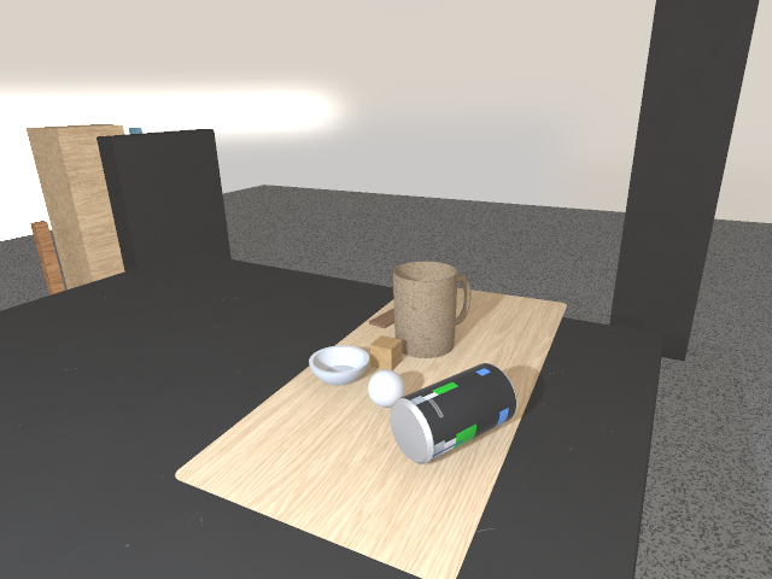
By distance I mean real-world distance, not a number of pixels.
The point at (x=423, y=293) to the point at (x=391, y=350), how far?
3.3 inches
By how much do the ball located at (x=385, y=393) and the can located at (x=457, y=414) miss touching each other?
1.5 inches
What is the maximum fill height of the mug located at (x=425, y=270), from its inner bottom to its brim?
4.1 inches
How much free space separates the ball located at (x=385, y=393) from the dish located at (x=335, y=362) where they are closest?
1.2 inches
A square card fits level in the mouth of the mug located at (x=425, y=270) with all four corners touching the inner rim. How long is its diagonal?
3.4 inches
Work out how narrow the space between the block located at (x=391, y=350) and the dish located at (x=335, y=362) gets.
0.3 inches
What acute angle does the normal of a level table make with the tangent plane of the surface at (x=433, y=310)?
1 degree
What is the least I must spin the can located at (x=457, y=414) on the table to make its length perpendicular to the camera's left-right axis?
55 degrees
